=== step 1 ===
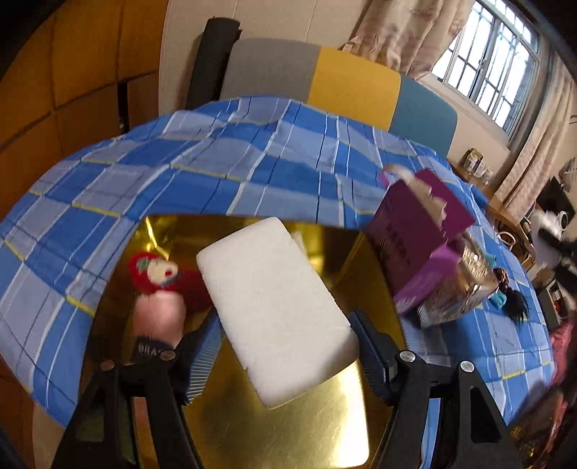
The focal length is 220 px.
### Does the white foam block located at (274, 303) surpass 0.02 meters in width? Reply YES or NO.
YES

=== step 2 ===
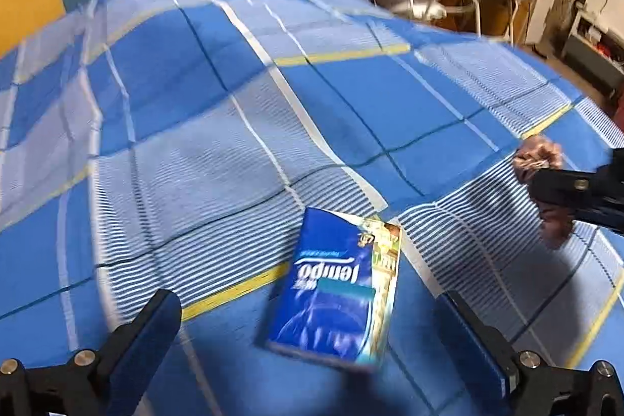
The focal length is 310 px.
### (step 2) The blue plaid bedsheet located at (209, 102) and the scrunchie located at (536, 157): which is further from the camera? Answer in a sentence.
The blue plaid bedsheet sits farther back.

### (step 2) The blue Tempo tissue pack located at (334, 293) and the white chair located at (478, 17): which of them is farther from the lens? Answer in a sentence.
That's the white chair.

